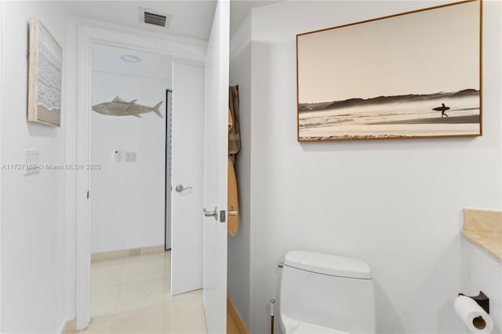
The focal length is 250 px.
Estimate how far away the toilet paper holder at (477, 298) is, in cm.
98.0
